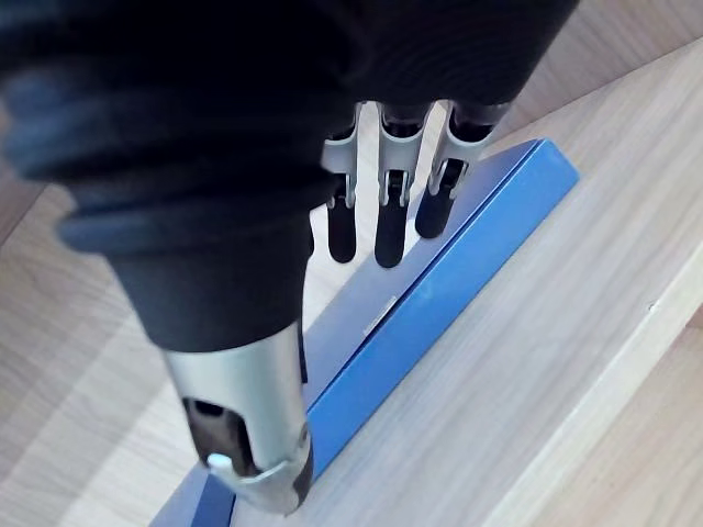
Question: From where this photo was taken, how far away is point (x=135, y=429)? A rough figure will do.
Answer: 44 cm

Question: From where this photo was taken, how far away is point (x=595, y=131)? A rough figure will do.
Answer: 25 cm

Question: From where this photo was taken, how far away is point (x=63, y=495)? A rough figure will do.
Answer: 43 cm

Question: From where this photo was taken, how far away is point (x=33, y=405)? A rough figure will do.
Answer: 42 cm

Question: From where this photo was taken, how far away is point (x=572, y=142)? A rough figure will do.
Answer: 27 cm

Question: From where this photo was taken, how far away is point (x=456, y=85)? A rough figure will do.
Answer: 8 cm

